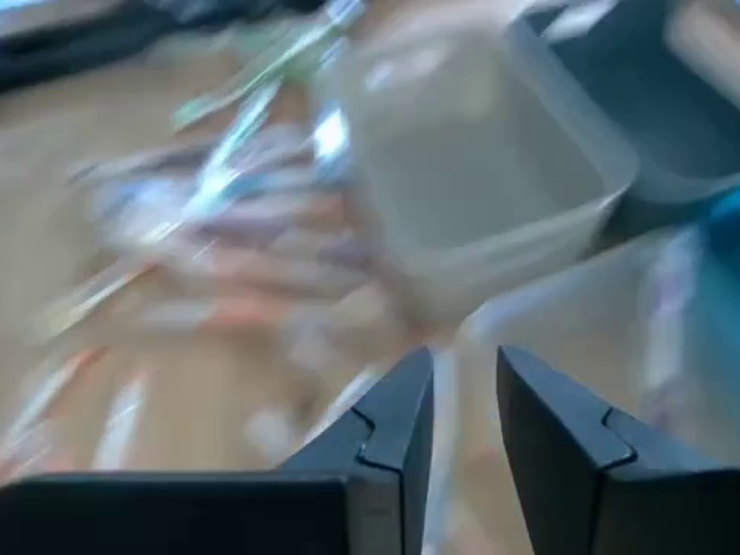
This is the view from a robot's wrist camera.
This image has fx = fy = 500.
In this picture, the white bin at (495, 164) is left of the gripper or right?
right
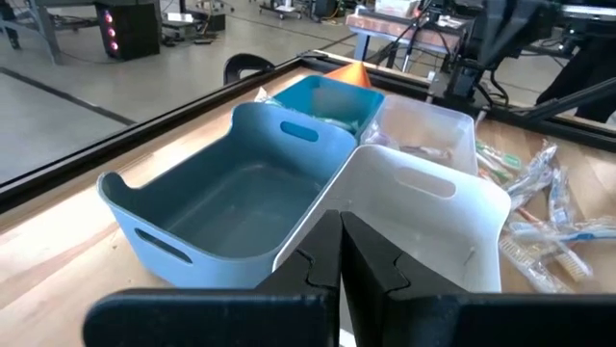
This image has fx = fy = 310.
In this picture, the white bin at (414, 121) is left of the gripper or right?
right
